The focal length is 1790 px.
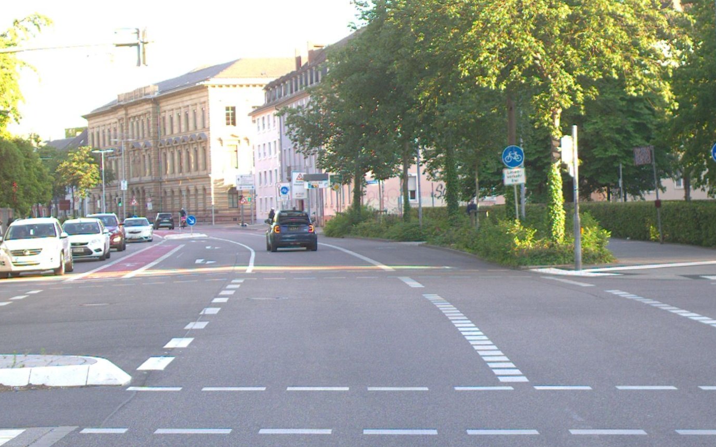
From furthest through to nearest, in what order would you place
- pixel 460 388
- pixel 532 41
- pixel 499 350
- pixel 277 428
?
pixel 532 41 → pixel 499 350 → pixel 460 388 → pixel 277 428

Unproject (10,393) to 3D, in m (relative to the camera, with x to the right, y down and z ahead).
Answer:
(-2.97, 1.44, 15.27)

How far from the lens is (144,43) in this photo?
137 ft

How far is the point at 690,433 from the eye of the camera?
40.0 feet

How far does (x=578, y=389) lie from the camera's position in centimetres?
1510

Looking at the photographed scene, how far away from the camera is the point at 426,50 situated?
45.5 m

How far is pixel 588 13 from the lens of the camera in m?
41.7

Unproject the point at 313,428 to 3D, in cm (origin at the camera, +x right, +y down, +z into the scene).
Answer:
(-31, 141, 1242)

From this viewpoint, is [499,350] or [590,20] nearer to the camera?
[499,350]

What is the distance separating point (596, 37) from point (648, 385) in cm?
2942

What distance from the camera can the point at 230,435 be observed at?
12.0 m

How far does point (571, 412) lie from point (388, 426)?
161 centimetres

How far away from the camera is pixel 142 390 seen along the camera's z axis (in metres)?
15.0

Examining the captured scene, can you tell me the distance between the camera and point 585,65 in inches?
1714

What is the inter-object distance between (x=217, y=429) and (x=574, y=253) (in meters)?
31.8

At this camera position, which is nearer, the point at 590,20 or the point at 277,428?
the point at 277,428

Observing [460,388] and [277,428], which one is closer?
[277,428]

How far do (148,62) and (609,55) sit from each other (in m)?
11.2

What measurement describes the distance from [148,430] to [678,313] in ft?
45.0

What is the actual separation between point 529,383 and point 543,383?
141 mm

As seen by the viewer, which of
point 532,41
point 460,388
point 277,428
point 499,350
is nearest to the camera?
point 277,428

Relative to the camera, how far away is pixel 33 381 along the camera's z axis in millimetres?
15505

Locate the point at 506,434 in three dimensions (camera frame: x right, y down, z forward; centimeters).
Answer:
(101, 143, 1217)
